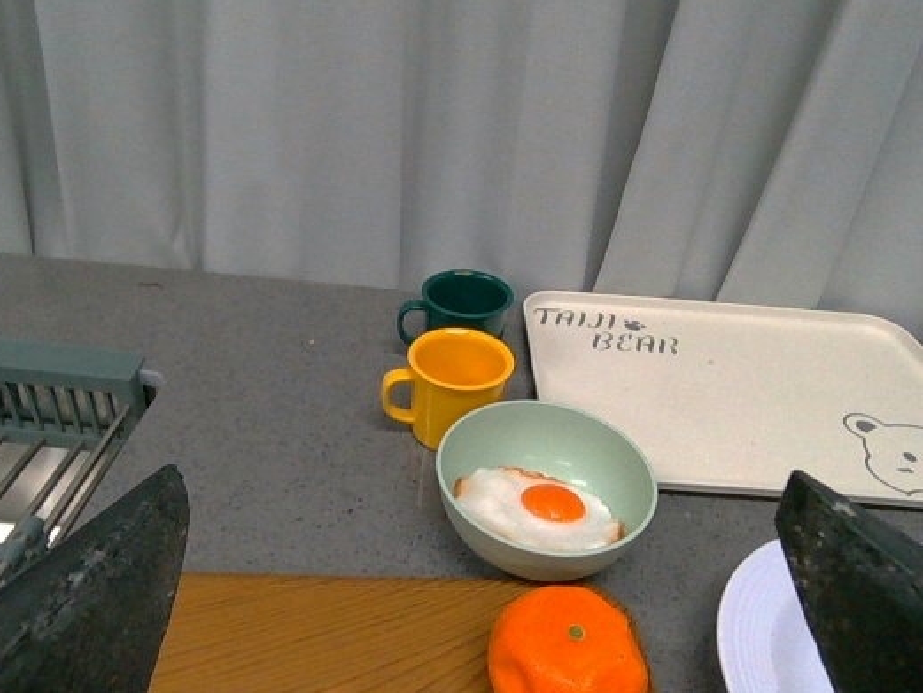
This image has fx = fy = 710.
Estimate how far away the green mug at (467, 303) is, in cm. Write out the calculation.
Actual size ~ 9.4 cm
Edge pixels: (399, 308), (512, 300)
Size in the image = sqrt((512 - 399)**2 + (308 - 300)**2) = 113 px
Depth = focal length * actual size / size in the image = 710 * 9.4 / 113 = 59.1 cm
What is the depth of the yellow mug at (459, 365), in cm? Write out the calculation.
Actual size ~ 8.8 cm
Edge pixels: (411, 424), (487, 333)
Size in the image = sqrt((487 - 411)**2 + (424 - 333)**2) = 119 px
Depth = focal length * actual size / size in the image = 710 * 8.8 / 119 = 52.5 cm
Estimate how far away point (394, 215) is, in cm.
68.5
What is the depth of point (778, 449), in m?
0.545
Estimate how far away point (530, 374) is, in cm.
61.0
